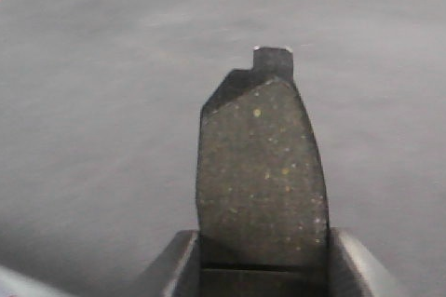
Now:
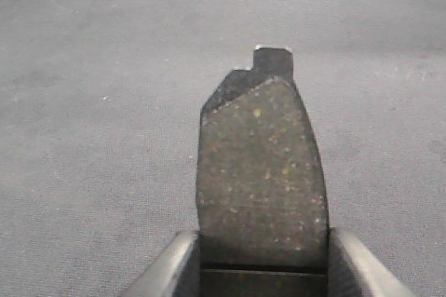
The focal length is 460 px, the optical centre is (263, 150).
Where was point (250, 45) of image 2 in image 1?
[432, 16]
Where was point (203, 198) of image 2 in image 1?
moved
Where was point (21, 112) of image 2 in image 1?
[240, 47]
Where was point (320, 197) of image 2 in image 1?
moved
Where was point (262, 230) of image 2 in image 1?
moved
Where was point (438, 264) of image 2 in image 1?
out of view
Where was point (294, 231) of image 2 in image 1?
moved
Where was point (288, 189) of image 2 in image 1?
moved
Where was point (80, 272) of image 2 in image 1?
hidden
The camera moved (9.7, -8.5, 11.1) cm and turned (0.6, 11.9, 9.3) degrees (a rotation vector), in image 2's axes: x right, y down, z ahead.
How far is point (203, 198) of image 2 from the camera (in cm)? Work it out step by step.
Same point in image 1: it moved, so can't triangulate
Depth by eye ~ 12.1 cm
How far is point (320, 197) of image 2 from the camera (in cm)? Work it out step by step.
Same point in image 1: it moved, so can't triangulate
Depth by eye ~ 12.1 cm
